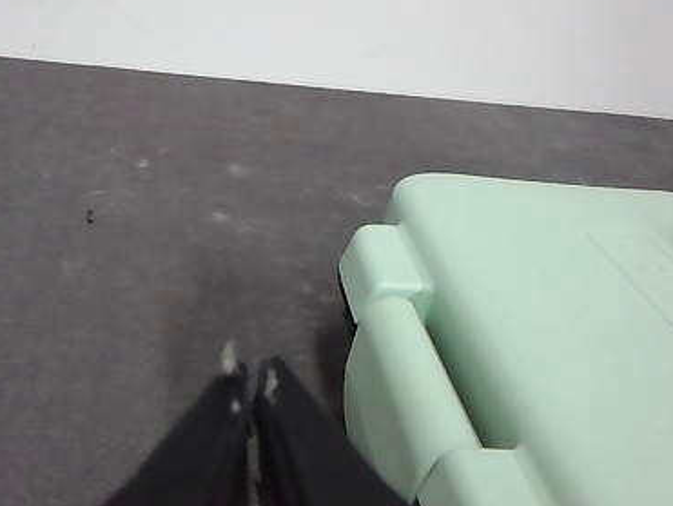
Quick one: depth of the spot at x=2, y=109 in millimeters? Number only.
565

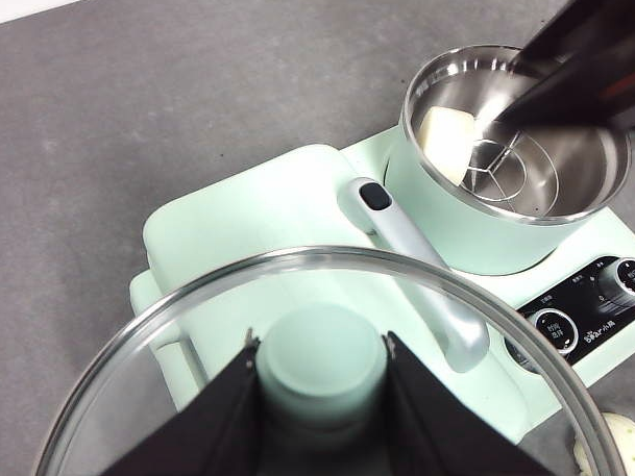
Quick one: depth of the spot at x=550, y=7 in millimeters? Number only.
622

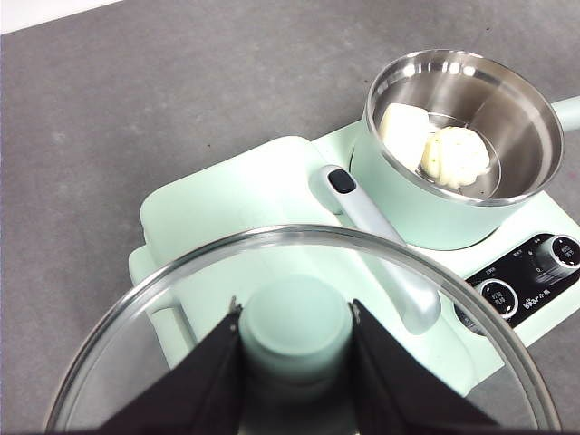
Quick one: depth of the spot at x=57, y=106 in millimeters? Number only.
484

